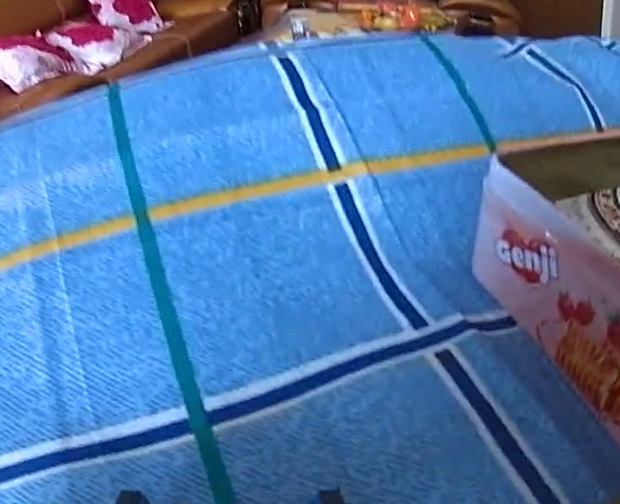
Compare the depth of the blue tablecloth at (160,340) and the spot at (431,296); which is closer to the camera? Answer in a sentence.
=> In this photo, of the blue tablecloth at (160,340) and the spot at (431,296), the one closer to the camera is the blue tablecloth at (160,340).
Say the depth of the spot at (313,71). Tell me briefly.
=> The spot at (313,71) is at a depth of 0.225m.
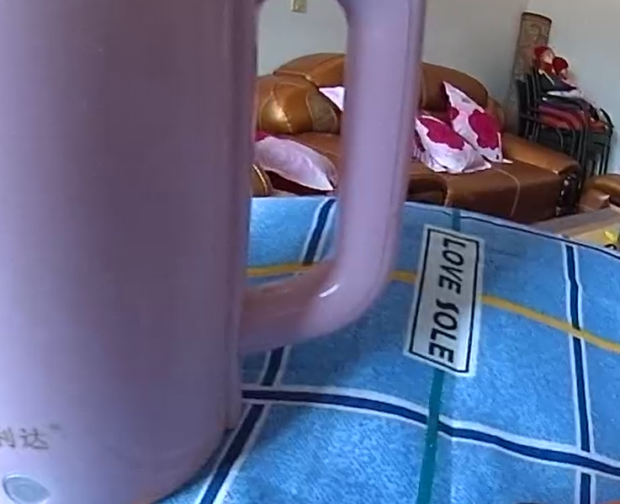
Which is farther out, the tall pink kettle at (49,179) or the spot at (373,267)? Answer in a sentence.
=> Of the tall pink kettle at (49,179) and the spot at (373,267), the more distant from the viewpoint is the spot at (373,267).
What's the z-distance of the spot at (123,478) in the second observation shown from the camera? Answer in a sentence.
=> Along the camera's viewing axis, the spot at (123,478) in the second observation shown is 0.150m out.
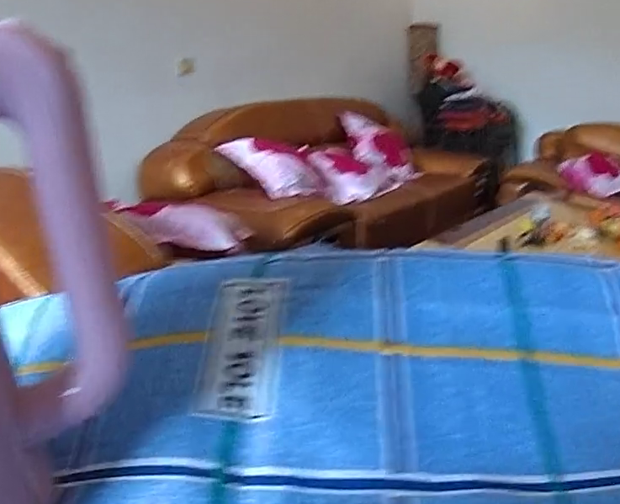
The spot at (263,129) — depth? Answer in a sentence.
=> Looking through the camera, the spot at (263,129) is about 2.597m away.
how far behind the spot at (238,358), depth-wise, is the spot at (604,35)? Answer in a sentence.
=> The distance from the camera to the spot at (604,35) exceeds that to the spot at (238,358) by 3.059m.
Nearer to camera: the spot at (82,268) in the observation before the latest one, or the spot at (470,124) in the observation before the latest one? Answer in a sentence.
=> Of the spot at (82,268) in the observation before the latest one and the spot at (470,124) in the observation before the latest one, nearest the camera position is the spot at (82,268) in the observation before the latest one.
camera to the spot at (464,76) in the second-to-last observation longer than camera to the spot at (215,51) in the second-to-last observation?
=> yes
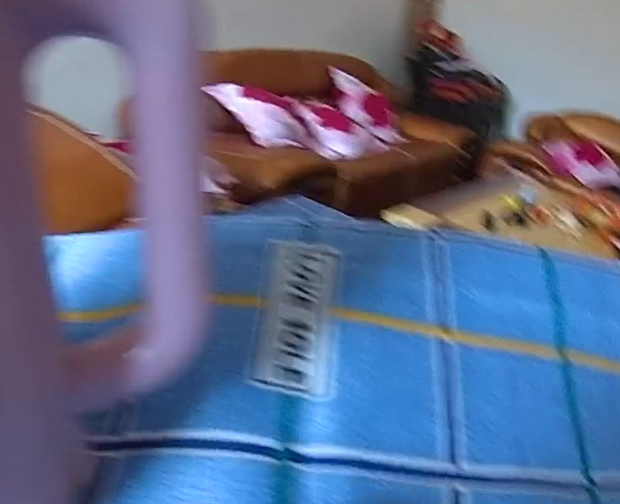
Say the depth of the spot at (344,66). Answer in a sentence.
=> From where the picture was taken, the spot at (344,66) is about 3.114m away.
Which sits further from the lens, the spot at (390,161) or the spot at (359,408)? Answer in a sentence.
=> Comparing the spot at (359,408) with the spot at (390,161), the object at greater depth is the spot at (390,161).
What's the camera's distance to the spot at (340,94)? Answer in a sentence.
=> Seen from the camera, the spot at (340,94) lies at a depth of 2.903m.
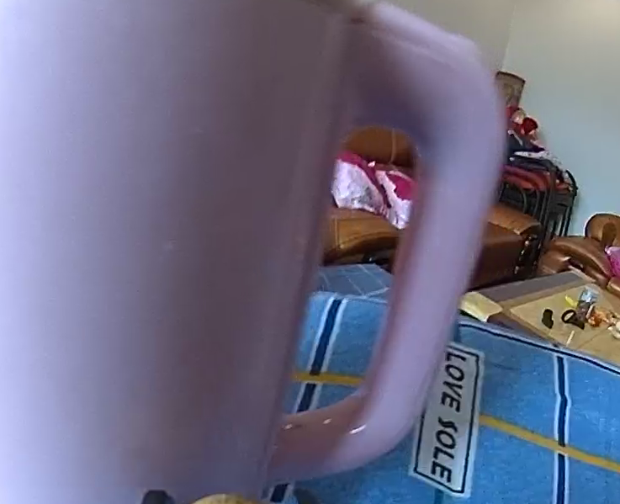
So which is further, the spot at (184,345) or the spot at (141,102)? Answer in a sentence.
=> Between the spot at (184,345) and the spot at (141,102), the more distant from the lens is the spot at (184,345).
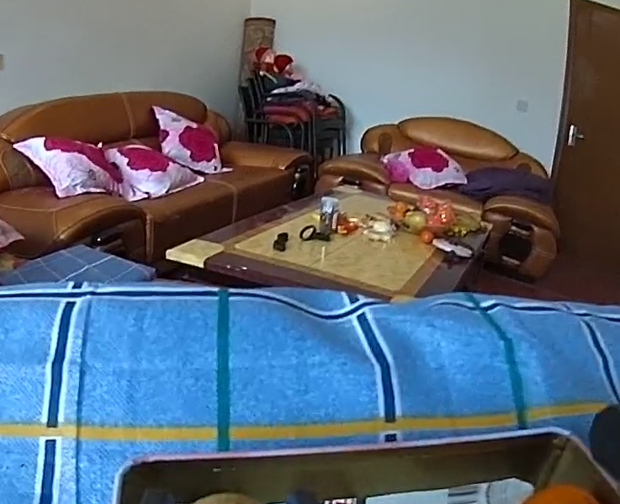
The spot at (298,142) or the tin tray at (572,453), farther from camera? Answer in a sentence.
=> Measured from the camera, the farther of the spot at (298,142) and the tin tray at (572,453) is the spot at (298,142).
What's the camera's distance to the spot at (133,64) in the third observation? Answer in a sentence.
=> The spot at (133,64) in the third observation is at a depth of 2.267m.
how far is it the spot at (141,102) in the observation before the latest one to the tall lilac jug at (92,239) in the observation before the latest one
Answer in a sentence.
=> A straight line from the spot at (141,102) in the observation before the latest one to the tall lilac jug at (92,239) in the observation before the latest one would be 0.027m long.
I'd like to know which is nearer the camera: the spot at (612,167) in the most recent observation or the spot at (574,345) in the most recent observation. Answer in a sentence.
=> Checking the spot at (612,167) in the most recent observation against the spot at (574,345) in the most recent observation, the one with less depth is the spot at (574,345) in the most recent observation.
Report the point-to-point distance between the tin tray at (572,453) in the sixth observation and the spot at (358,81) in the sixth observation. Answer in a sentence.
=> Going straight from the tin tray at (572,453) in the sixth observation to the spot at (358,81) in the sixth observation covers 4.138m.
